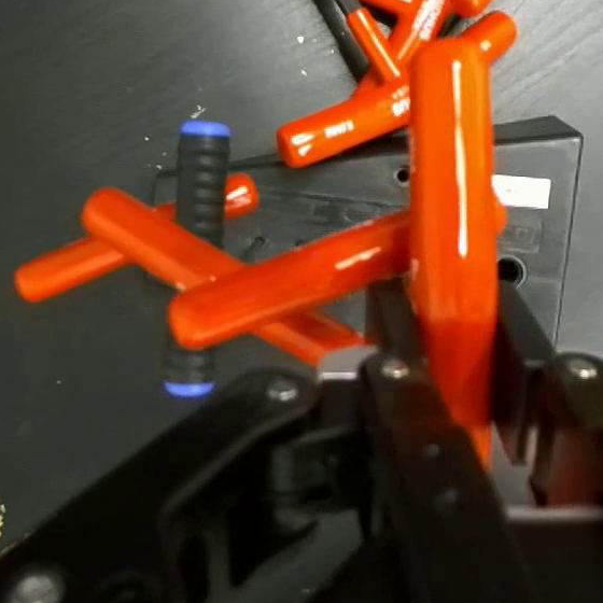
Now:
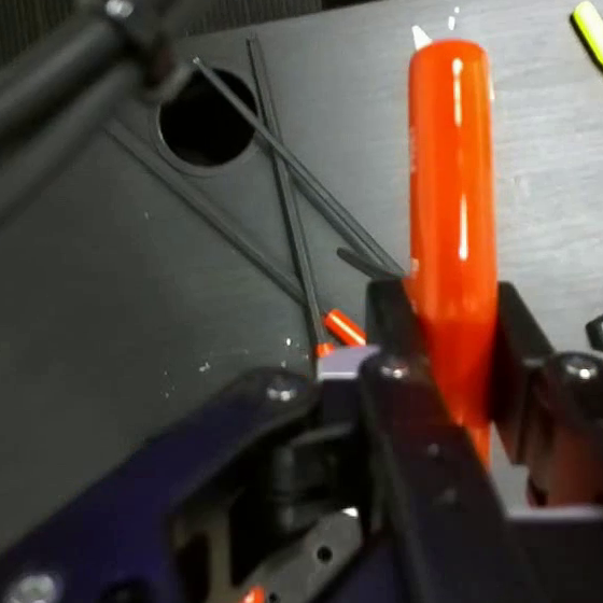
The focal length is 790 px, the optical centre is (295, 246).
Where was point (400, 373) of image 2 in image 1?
on the gripper
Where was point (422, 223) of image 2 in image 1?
moved
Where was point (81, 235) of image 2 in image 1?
out of view
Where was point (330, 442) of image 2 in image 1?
on the gripper
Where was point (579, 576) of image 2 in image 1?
on the gripper
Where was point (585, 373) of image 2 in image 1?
on the gripper
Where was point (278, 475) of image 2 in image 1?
on the gripper
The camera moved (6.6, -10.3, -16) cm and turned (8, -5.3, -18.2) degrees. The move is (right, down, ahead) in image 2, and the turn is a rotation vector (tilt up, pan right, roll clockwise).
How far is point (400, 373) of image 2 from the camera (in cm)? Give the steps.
Same point in image 1: it moves with the camera, so can't triangulate
Depth ≈ 12.6 cm
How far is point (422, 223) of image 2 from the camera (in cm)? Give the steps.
Same point in image 1: it moved, so can't triangulate
Depth ≈ 15.3 cm
